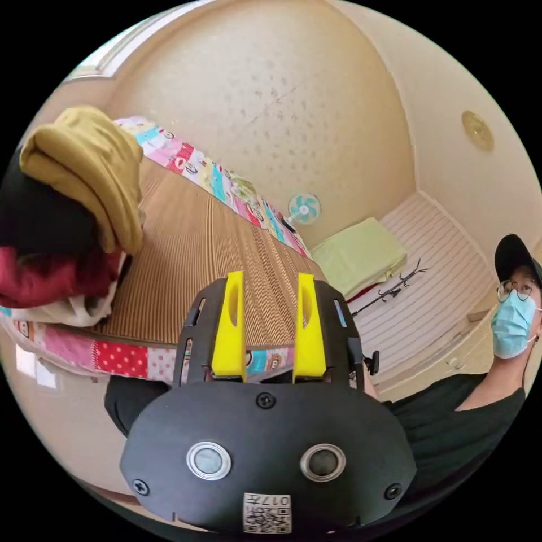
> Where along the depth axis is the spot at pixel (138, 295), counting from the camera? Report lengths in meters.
0.271 meters
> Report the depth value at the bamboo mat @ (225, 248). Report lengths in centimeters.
62.6 centimeters
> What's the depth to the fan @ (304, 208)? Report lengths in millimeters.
1628 millimeters
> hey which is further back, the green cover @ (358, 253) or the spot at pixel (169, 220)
the green cover @ (358, 253)
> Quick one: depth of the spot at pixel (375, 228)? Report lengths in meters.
2.188 meters
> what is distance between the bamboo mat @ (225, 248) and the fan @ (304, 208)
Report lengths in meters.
1.293 meters
